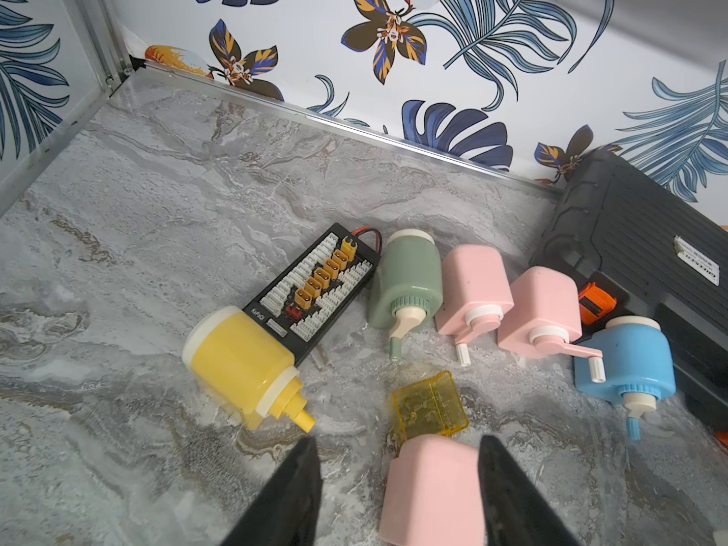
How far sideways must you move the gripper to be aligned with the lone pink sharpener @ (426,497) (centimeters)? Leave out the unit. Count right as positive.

+1.6

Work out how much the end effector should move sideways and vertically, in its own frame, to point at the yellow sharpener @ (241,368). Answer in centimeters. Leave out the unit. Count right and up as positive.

[-10.3, -6.8]

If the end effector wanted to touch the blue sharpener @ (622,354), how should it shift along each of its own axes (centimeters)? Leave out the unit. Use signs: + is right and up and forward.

[+21.7, -13.7, +19.7]

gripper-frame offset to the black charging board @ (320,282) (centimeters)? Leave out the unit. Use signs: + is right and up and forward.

[-7.9, -7.9, +22.9]

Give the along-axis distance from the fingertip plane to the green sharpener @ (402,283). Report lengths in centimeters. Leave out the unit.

19.0

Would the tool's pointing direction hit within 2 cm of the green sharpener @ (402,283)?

no

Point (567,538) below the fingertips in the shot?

yes

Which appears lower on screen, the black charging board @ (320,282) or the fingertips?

the fingertips

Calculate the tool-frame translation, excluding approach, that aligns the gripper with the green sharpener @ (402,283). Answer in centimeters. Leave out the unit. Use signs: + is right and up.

[+0.1, -5.8]

